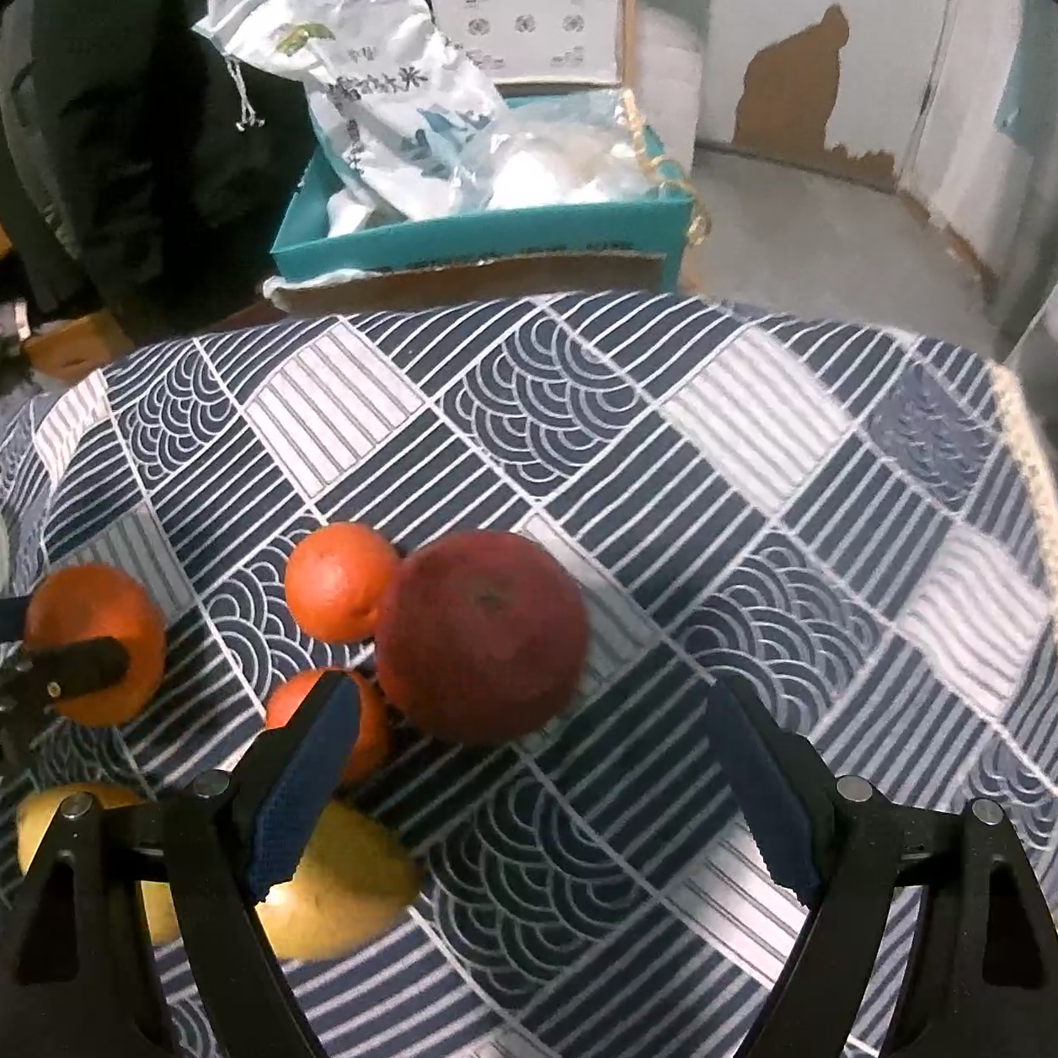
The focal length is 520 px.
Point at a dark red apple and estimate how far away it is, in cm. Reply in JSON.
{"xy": [481, 625], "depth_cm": 14.4}
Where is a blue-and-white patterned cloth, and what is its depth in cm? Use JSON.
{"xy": [799, 507], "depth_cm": 21.1}
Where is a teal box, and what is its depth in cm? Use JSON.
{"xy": [649, 226], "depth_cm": 35.4}
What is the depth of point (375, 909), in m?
0.118
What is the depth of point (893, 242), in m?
0.926
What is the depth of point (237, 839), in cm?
6.2
